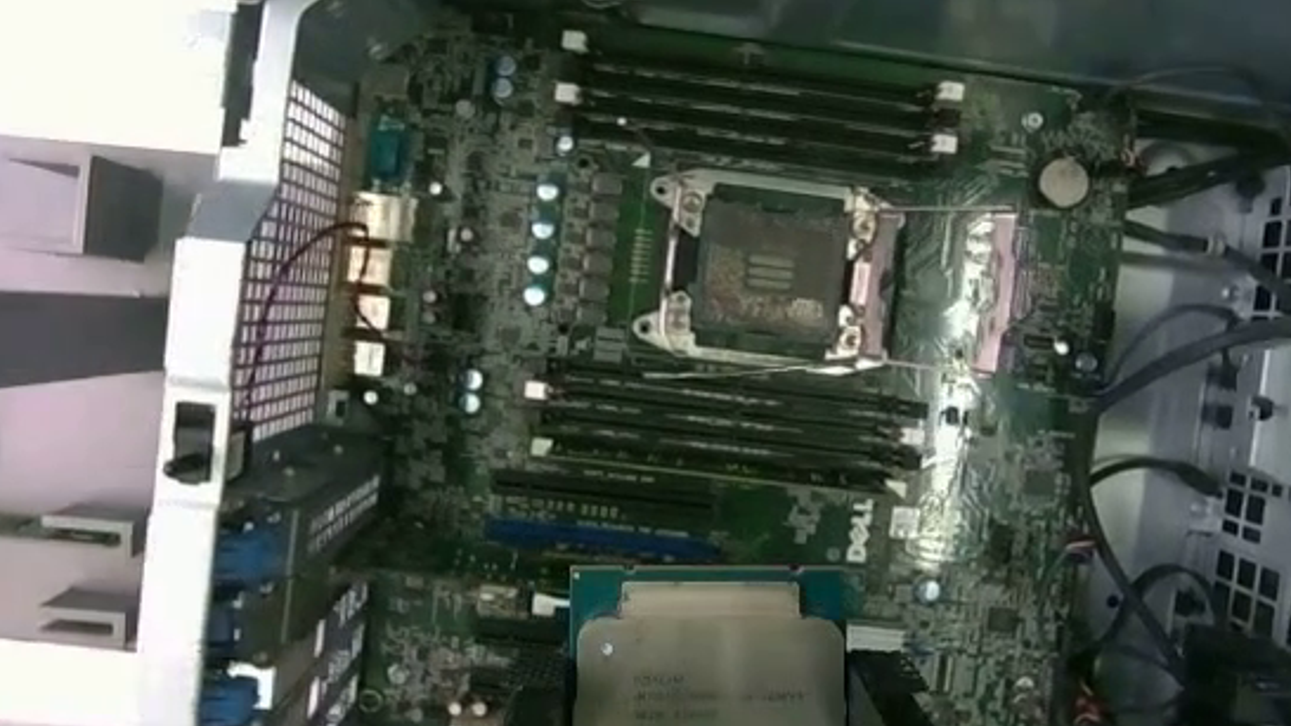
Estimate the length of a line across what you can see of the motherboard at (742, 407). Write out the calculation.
Real size ≈ 29.0 cm
Edge pixels: (356, 396), (1070, 418)
Size in the image = √((1070 − 356)² + (418 − 396)²) = 714 px
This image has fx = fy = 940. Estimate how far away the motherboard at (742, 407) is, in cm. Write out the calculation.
Depth = focal length × real size ÷ size in the image = 940 × 29.0 ÷ 714 = 38.2 cm
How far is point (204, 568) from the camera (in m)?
0.226
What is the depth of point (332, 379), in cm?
34.9
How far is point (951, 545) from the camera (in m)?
0.386
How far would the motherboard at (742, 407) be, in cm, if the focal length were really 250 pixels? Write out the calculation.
Depth = focal length × real size ÷ size in the image = 250 × 29.0 ÷ 714 = 10.2 cm
